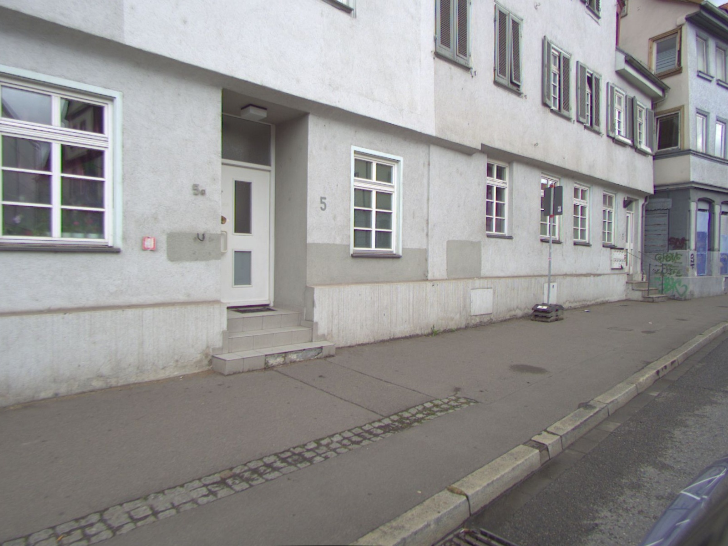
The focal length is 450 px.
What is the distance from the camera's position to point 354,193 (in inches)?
286

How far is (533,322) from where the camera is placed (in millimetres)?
9834

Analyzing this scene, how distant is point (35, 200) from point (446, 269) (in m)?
6.63

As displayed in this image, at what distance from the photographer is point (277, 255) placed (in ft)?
23.5

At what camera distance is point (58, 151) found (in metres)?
4.47

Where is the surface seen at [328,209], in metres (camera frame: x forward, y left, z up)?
(6.85, 0.54, 0.94)

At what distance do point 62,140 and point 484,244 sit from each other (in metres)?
7.76

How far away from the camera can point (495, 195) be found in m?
10.2

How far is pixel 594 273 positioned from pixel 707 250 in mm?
7003

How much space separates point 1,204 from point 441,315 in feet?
22.0

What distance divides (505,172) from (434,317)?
13.9ft

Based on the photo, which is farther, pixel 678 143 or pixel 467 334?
pixel 678 143

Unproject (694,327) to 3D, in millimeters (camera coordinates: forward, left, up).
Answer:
(9514, -6569, -1048)

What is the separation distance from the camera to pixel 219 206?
5.62m

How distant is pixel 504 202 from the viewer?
35.1 feet

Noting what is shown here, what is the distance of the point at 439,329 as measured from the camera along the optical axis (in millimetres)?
8357

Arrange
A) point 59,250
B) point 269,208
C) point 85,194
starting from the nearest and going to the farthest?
1. point 59,250
2. point 85,194
3. point 269,208

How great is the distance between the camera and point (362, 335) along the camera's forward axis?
7.12m

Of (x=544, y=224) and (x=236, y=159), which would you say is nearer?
(x=236, y=159)

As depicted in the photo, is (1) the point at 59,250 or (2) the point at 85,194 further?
(2) the point at 85,194

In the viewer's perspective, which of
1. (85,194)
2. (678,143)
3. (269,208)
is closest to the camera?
(85,194)

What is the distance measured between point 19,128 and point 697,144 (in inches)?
758

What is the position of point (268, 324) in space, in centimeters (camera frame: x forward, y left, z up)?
(627, 134, -69)
